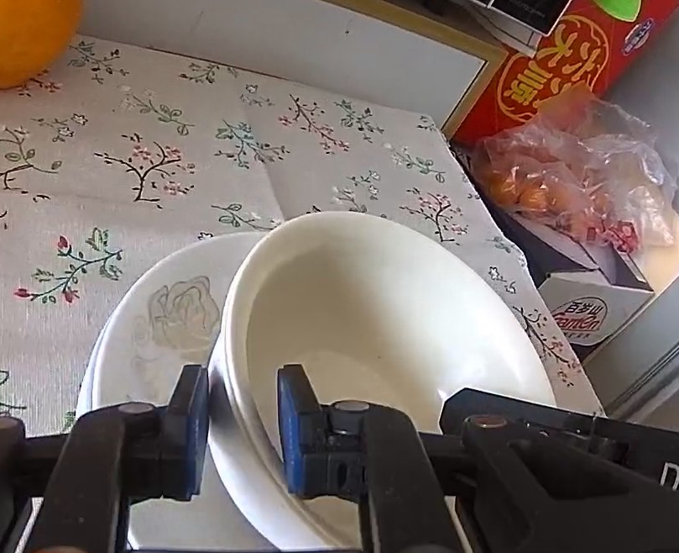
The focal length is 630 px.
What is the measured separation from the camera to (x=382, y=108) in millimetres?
485

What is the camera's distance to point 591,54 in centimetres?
69.5

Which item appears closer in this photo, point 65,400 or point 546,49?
point 65,400

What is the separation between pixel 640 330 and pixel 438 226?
21.24 inches

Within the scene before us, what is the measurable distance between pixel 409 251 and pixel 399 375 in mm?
40

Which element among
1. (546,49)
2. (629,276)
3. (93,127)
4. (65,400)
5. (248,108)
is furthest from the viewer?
(629,276)

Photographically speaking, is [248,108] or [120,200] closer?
[120,200]

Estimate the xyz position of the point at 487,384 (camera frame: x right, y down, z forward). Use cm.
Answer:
(4.9, 3.5, 19.9)

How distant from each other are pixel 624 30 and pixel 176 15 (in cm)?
56.0

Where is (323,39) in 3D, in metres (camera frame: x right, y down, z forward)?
(-0.009, -0.182, 0.459)

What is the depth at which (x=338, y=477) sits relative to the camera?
107mm

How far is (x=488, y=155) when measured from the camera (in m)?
0.712

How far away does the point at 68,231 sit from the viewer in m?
0.248

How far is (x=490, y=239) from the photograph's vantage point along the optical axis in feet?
1.390

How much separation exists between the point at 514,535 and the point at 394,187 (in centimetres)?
36.1

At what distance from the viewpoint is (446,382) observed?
203 mm

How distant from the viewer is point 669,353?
757 millimetres

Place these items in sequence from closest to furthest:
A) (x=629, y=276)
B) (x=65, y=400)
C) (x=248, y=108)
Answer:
(x=65, y=400) → (x=248, y=108) → (x=629, y=276)

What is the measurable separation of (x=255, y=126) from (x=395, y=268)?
216mm

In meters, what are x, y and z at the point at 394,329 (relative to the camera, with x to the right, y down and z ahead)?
(0.018, 0.017, 0.203)

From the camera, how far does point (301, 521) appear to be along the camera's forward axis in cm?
12.5

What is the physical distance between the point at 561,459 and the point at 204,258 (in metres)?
0.161

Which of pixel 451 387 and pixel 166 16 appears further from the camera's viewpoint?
pixel 166 16
